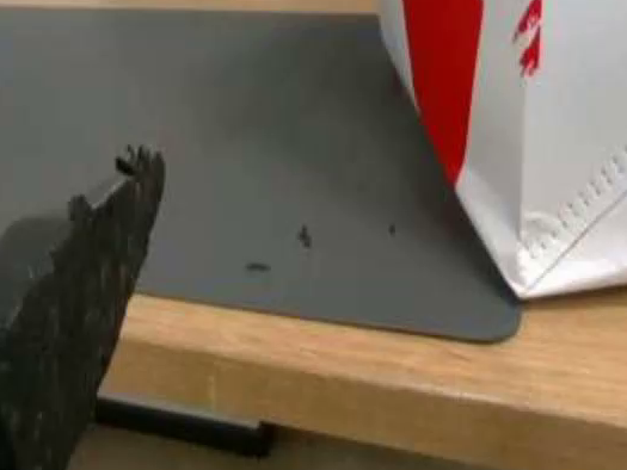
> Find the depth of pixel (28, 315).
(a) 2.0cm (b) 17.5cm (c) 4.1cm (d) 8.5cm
d
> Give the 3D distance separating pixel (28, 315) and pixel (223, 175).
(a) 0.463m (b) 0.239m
b
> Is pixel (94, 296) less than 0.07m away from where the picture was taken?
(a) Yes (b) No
b
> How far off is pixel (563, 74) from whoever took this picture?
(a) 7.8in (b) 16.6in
a
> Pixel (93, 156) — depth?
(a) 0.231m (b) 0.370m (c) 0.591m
b
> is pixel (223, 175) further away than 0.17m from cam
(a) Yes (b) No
a
